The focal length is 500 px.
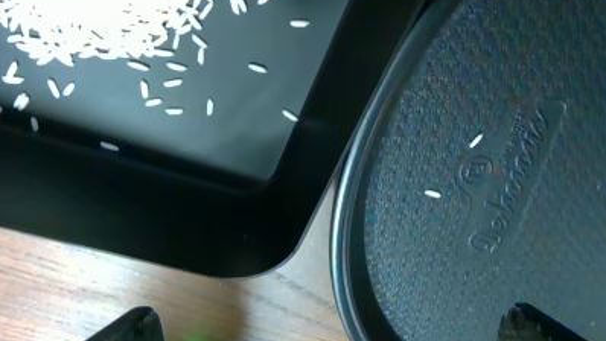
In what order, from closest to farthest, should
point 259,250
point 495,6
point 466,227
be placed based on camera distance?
1. point 495,6
2. point 259,250
3. point 466,227

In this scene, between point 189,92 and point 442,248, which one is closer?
point 189,92

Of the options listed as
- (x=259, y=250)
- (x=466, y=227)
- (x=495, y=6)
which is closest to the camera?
(x=495, y=6)

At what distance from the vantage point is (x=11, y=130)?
0.625 ft

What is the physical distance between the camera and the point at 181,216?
0.198 meters

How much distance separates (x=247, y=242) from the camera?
7.56 inches

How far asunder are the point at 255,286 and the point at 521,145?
0.462 feet

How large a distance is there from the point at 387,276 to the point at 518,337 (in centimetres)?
15.1

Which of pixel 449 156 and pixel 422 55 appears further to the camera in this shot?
pixel 449 156

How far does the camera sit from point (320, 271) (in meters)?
0.243

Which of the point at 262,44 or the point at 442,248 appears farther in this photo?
the point at 442,248

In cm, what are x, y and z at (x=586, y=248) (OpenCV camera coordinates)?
(13.9, 3.9, 23.5)

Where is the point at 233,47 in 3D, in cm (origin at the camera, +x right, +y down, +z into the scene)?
(-2.4, -4.3, 17.4)

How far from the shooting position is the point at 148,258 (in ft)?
0.582

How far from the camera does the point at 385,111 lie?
0.183 m

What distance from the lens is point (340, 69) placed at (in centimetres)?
17.5

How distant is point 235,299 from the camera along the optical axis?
9.93 inches

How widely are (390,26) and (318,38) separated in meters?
0.029

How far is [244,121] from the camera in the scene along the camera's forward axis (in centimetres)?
19.2

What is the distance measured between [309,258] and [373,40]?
0.379 ft

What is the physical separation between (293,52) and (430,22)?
0.049 m

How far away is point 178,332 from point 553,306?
0.653ft

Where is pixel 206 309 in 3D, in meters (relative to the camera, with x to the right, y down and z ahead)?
(-0.049, 0.070, 0.256)
